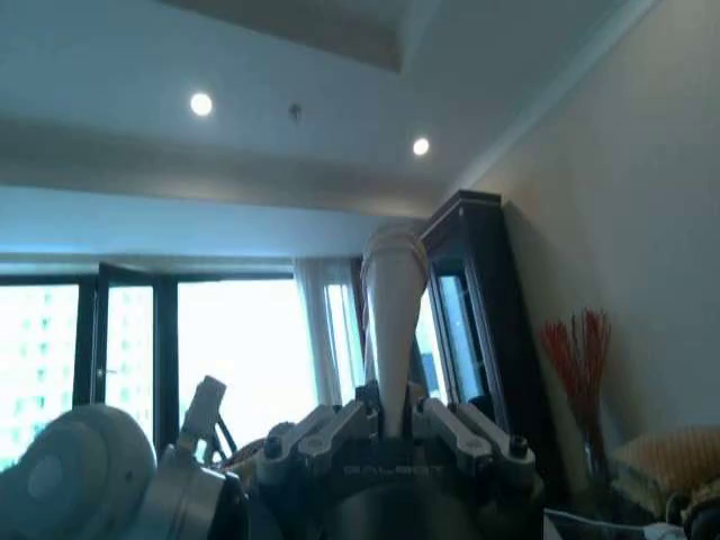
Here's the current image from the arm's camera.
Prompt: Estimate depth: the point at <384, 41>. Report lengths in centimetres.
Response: 222.3

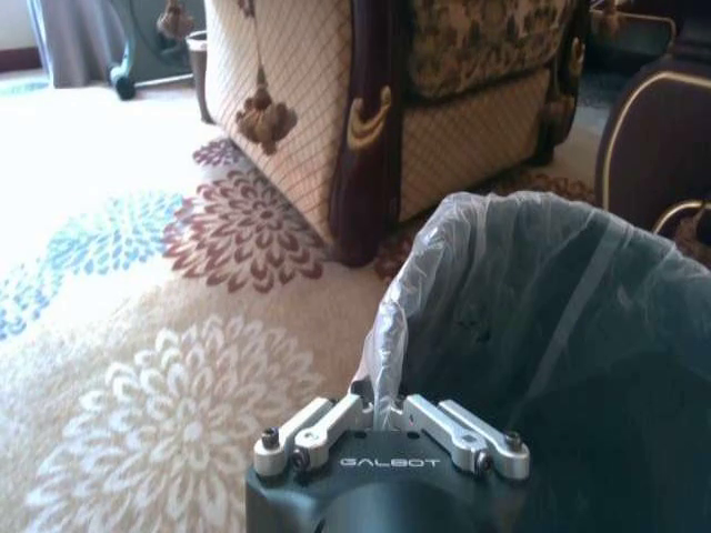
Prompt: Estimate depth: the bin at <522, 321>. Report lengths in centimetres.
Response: 24.3

